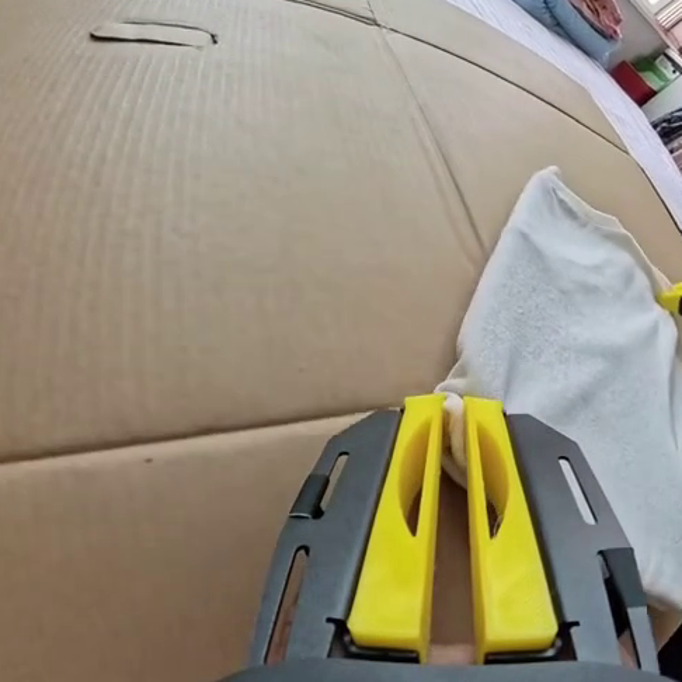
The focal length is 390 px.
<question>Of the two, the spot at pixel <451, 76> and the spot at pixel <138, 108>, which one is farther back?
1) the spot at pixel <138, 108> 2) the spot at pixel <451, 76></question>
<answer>2</answer>
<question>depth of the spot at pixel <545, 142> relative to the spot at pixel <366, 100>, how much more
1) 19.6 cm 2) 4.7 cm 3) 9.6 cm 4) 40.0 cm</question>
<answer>1</answer>
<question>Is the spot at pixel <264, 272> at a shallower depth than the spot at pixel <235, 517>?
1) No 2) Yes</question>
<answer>1</answer>
